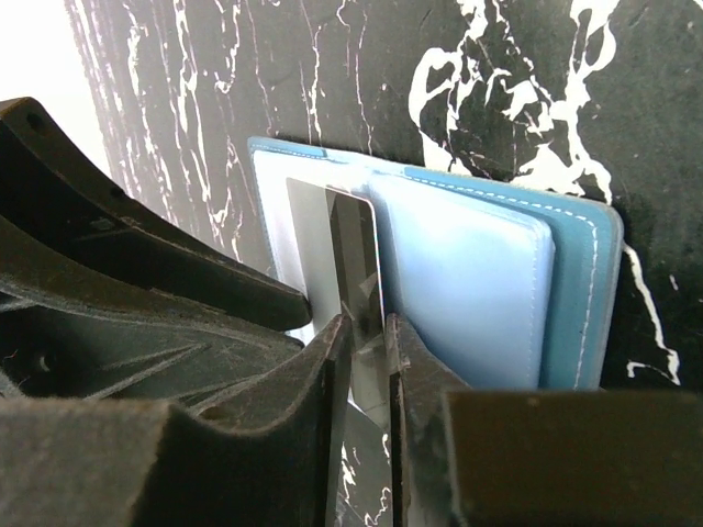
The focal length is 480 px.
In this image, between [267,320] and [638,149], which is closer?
[638,149]

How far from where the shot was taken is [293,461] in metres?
0.076

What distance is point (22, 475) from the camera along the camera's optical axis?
0.105 ft

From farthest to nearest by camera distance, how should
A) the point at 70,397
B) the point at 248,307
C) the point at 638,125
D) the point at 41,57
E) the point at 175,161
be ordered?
the point at 41,57
the point at 175,161
the point at 248,307
the point at 70,397
the point at 638,125

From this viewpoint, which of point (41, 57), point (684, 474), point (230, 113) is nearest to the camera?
point (684, 474)

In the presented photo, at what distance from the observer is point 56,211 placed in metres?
0.164

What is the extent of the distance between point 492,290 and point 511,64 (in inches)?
1.93

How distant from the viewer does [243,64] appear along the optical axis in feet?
0.667

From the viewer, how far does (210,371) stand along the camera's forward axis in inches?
6.54

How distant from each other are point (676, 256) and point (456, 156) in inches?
2.16

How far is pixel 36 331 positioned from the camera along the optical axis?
14.9cm

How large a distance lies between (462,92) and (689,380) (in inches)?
3.00

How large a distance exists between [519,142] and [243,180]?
166 millimetres

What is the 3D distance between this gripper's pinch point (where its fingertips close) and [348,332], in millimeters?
9

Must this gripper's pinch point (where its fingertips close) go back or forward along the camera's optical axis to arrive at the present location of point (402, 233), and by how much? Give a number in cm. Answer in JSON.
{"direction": "back", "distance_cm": 1.8}

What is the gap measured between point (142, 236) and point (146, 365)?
0.044m

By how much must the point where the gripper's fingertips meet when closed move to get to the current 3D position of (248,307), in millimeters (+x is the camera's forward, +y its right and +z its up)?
(39, -44, 2)

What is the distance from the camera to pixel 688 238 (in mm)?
76

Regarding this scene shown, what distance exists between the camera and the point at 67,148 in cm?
16.7

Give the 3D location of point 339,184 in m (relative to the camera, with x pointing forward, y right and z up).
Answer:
(0.154, -0.003, 0.025)

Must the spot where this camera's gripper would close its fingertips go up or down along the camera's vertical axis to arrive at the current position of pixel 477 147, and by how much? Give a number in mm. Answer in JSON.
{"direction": "up", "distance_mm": 46}

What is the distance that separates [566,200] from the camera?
3.57 inches

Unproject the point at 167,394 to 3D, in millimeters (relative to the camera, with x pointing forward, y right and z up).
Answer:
(168, -63, -45)

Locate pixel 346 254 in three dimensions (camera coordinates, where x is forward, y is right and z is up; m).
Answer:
(0.157, -0.001, 0.003)

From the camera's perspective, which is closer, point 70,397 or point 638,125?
point 638,125

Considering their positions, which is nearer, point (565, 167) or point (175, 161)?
point (565, 167)
